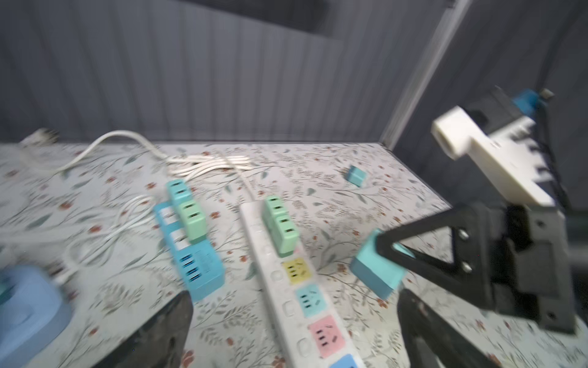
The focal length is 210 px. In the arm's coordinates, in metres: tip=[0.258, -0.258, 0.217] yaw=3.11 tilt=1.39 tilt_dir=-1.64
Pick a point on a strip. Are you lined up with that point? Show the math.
Strip: at (276, 274)
Going straight down, the gripper lands: below the image
Gap right in the image ≈ 0.014 m
Gap up in the image ≈ 0.117 m
Image right, in the arm's axes = (cos(yaw), sin(yaw)) = (cos(3.11), sin(3.11)) = (-1.000, 0.032)
Image up, in the arm's axes = (-sin(yaw), cos(yaw)) = (-0.032, -1.000)
Move = gap right × image right + gap up × image up = 0.014 × (-1.000, 0.032) + 0.117 × (-0.032, -1.000) = (-0.018, -0.117) m
New position = tip + move = (0.258, -0.258) + (-0.018, -0.117) = (0.240, -0.375) m
Length of the move = √((-0.018)² + (-0.117)²) = 0.118 m
Lined up (within 0.02 m)? 0.118 ≥ 0.02, so no
